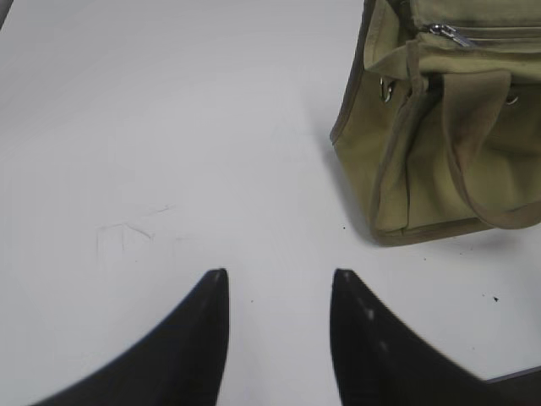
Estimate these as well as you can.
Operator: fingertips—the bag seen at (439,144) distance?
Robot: 31.3 cm
